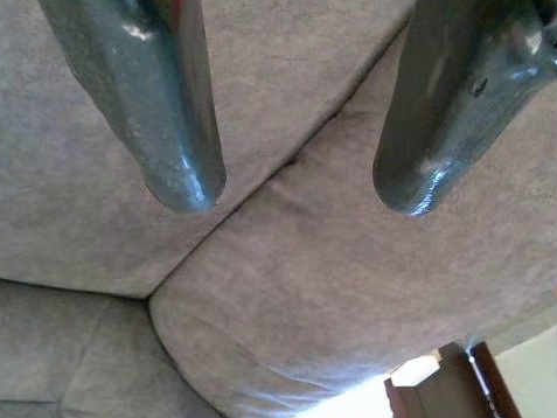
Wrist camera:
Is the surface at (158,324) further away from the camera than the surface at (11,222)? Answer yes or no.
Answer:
yes
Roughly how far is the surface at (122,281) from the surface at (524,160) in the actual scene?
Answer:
Looks like 435 millimeters.
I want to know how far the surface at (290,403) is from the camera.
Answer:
Looks like 578 millimeters.
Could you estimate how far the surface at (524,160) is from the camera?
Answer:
About 319 millimeters from the camera.
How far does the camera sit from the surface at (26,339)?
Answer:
The depth is 482 millimeters.
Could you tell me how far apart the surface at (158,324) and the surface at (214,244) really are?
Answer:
They're about 150 millimeters apart.
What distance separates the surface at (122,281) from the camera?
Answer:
Looks like 540 millimeters.
